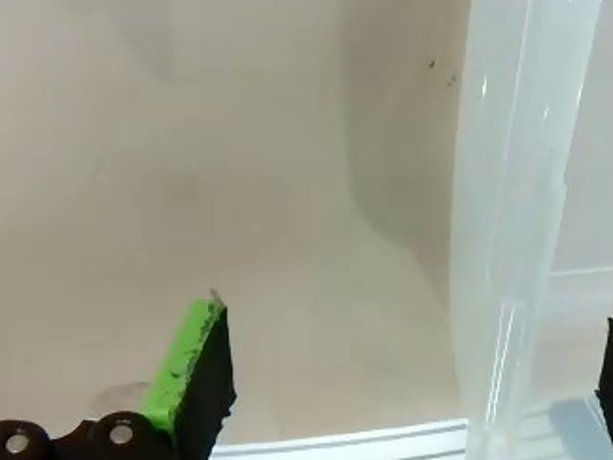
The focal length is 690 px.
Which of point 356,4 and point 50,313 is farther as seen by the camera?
point 50,313

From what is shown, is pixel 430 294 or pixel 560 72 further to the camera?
pixel 430 294

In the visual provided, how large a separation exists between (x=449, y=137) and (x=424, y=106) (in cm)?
1.4

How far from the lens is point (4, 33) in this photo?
18.1cm

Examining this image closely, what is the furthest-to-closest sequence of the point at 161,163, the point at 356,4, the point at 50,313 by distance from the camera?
the point at 50,313 > the point at 161,163 > the point at 356,4

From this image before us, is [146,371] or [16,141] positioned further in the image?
[146,371]

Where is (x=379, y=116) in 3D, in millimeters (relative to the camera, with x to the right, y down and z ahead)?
(22, -34, 205)

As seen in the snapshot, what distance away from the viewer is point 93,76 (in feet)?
0.627

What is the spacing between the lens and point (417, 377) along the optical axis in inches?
10.42

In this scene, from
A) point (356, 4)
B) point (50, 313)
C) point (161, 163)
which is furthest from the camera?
point (50, 313)

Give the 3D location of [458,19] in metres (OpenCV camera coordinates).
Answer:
(0.044, -0.061, 0.190)

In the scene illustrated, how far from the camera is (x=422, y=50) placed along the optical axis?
0.638 feet

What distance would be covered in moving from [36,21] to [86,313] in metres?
0.103

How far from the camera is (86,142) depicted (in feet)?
0.662

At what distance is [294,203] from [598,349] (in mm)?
146

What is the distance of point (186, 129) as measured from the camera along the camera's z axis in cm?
20.2

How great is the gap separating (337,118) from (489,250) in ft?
0.245

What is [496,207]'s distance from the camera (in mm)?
225

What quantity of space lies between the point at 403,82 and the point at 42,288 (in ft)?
0.463

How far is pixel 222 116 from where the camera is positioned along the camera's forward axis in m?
0.201

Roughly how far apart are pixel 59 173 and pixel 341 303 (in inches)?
4.15

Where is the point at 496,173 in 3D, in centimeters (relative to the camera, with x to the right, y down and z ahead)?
(6.2, -1.8, 21.8)

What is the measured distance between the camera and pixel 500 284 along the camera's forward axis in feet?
0.798
